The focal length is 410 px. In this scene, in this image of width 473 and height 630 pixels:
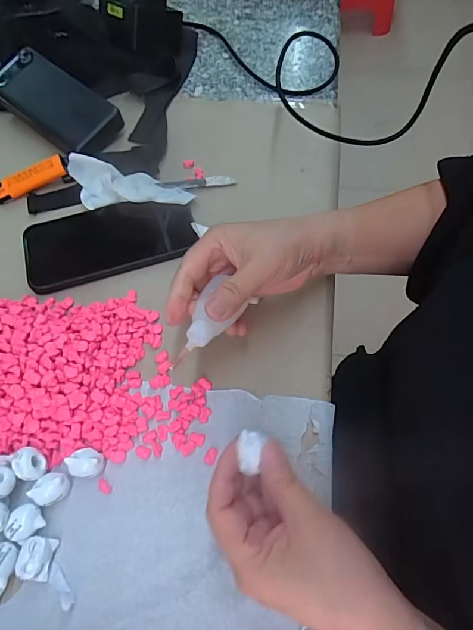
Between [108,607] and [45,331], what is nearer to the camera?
[108,607]

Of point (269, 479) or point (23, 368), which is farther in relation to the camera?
point (23, 368)

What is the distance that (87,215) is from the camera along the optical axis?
16.32 inches

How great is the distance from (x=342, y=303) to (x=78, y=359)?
33.0cm

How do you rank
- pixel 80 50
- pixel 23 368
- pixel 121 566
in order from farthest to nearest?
1. pixel 80 50
2. pixel 23 368
3. pixel 121 566

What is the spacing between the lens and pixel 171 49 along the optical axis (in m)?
0.51

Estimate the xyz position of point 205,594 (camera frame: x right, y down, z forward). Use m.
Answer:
(-0.021, 0.185, 0.270)

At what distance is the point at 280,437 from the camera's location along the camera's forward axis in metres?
0.31

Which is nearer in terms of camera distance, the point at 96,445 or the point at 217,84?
the point at 96,445

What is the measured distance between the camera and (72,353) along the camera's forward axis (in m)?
0.32

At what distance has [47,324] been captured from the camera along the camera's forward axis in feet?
1.12

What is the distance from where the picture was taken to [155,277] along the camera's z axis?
397 millimetres

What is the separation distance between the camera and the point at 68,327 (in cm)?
34.0

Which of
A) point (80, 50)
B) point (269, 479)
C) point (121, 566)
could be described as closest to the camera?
point (269, 479)

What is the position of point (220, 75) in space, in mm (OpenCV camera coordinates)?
(-21, -304, 518)

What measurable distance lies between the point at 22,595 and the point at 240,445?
18.2 cm

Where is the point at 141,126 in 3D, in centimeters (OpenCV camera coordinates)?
(-11.1, -22.0, 47.8)

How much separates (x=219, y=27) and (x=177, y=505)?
0.60m

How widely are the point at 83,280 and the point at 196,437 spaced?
182 millimetres

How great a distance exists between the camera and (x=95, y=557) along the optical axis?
11.17 inches

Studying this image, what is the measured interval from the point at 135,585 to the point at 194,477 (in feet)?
0.25

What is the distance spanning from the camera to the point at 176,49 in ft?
1.69

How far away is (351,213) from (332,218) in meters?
0.02
